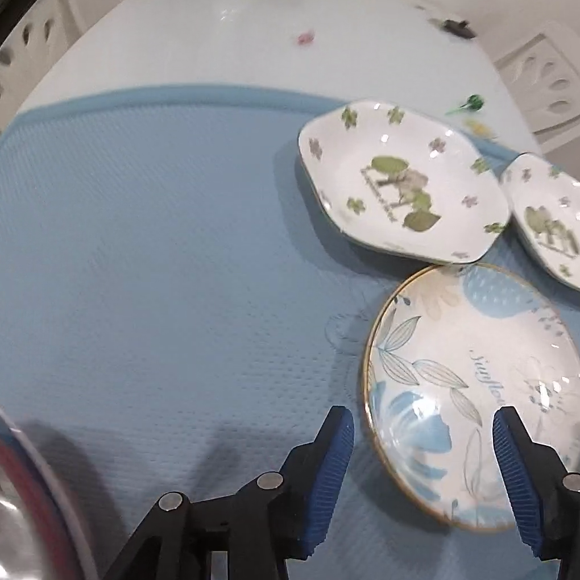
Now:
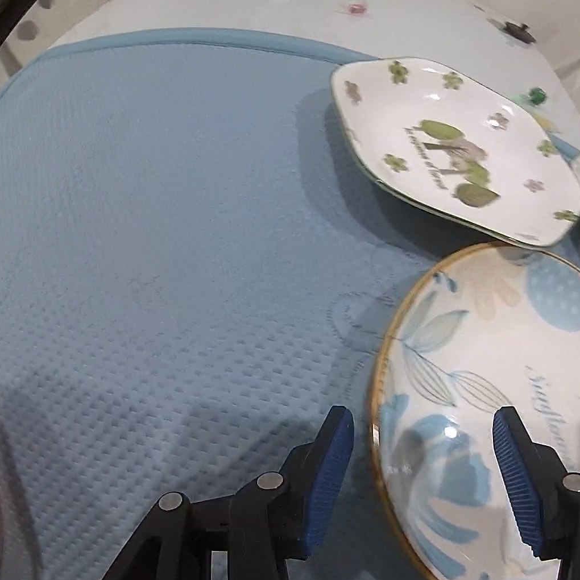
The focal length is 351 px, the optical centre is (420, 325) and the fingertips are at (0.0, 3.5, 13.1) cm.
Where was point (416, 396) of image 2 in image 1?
[390, 381]
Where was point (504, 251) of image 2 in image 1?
[443, 269]
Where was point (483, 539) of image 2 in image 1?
[451, 474]
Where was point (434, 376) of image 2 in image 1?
[402, 366]
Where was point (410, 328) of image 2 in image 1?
[381, 337]
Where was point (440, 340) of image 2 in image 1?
[403, 340]
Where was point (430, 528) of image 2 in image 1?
[413, 470]
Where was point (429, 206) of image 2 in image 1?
[384, 248]
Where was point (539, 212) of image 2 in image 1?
[473, 226]
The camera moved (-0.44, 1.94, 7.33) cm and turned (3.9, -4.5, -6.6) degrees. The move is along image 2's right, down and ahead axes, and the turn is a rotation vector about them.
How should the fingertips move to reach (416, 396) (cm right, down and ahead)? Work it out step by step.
In image 1: (390, 381)
Lens distortion: small
Without the rotation = (390, 381) rotated by (-3.9, 4.5, 6.6) degrees = (410, 403)
Disparity in y = 403 - 396 = 7 px, too small to triangulate
Estimated depth: about 15.3 cm
Right of the camera = (x - centre x) * depth / focal length = (416 - 420) * 15.3 / 351 = -0.2 cm
Down from the camera = (y - centre y) * depth / focal length = (396 - 325) * 15.3 / 351 = 3.1 cm
Offset = (right, down, depth) - fingertips = (-0.2, 3.1, 15.3) - (0.0, 3.5, 13.1) = (-0.2, -0.4, 2.2) cm
Between the fingers? no
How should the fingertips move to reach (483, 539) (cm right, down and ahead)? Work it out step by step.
In image 1: (451, 474)
Lens distortion: too large to triangulate
Estimated depth: about 14.3 cm
Right of the camera: about 3.0 cm
Down from the camera: about 10.3 cm
Offset = (right, down, depth) - fingertips = (3.0, 10.3, 14.3) - (0.0, 3.5, 13.1) = (3.0, 6.8, 1.2) cm
Between the fingers? no
